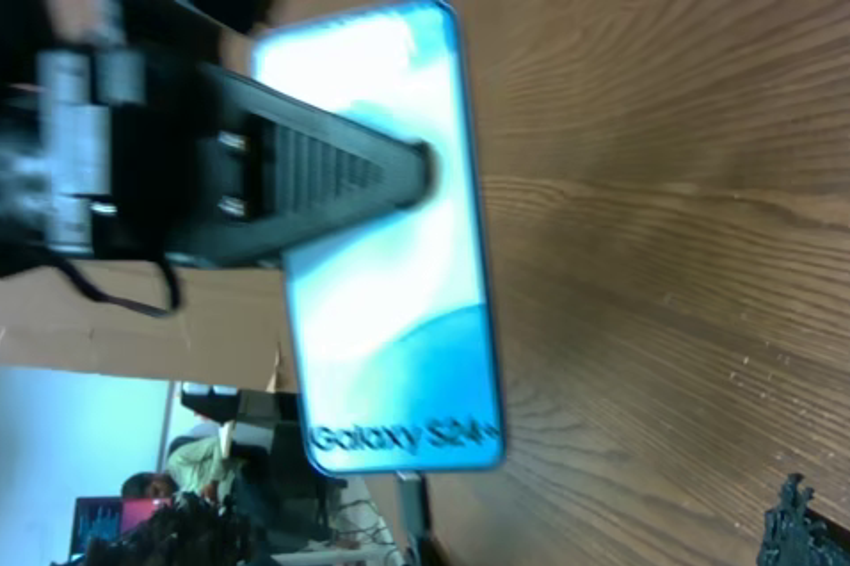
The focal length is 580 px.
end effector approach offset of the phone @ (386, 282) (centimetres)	11.0
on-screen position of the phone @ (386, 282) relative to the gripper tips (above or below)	above
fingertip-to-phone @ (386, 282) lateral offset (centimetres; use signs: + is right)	-4.0
